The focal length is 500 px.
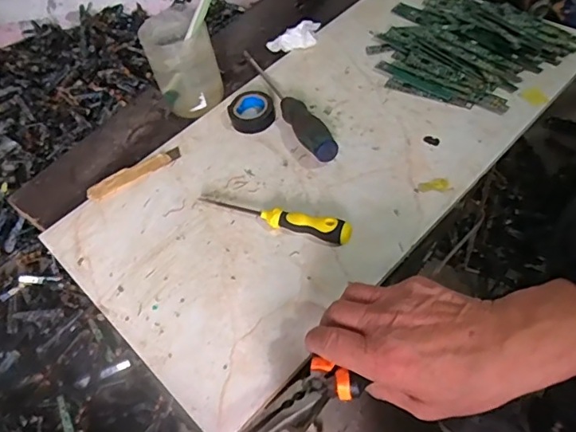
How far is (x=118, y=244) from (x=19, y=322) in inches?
21.98

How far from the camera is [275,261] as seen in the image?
0.451 m

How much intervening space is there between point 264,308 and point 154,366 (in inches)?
3.95

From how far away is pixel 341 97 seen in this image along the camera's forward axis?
57.1cm

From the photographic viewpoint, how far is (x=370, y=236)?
455mm

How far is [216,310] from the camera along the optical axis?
0.427 meters

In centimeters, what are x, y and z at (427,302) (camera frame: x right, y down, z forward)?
(9.0, 5.6, 32.4)

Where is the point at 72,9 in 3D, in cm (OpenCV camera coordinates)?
(-58.1, -55.8, 133.1)

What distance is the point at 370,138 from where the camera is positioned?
1.718ft

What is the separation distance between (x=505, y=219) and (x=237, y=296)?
2.068 ft

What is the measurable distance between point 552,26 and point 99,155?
532 mm

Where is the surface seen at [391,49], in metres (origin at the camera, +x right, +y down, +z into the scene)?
(0.124, -0.200, 0.599)

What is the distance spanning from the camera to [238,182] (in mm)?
513

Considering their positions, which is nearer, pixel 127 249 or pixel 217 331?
pixel 217 331

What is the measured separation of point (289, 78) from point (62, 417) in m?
0.655

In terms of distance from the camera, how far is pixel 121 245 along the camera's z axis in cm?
48.0

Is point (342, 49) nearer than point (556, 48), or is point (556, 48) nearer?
point (556, 48)

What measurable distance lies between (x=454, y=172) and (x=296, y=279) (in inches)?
7.33

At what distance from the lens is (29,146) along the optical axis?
47.52 inches

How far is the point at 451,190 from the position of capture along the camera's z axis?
47.0 centimetres

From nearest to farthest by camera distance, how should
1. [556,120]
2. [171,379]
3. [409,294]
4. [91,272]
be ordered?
1. [409,294]
2. [171,379]
3. [91,272]
4. [556,120]

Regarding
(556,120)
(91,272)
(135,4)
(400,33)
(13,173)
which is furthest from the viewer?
(135,4)
